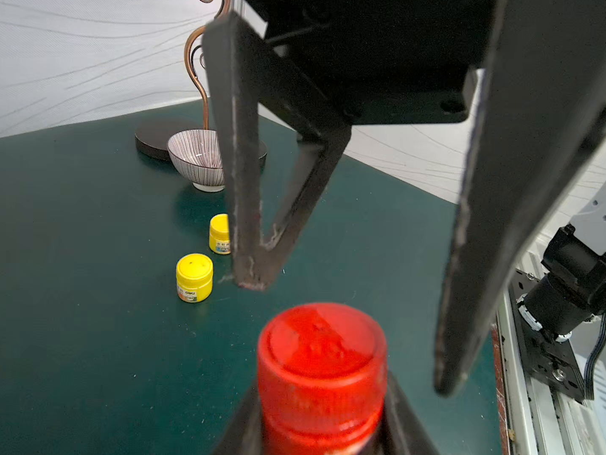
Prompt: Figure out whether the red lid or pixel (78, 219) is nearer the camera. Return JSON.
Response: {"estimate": "red lid"}

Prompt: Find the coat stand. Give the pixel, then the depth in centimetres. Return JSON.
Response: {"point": null, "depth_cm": null}

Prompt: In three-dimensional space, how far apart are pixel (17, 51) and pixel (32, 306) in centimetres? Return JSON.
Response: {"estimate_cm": 36}

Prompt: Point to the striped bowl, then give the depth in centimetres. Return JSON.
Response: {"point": [197, 154], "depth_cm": 46}

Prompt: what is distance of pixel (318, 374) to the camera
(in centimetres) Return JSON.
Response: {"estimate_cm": 7}

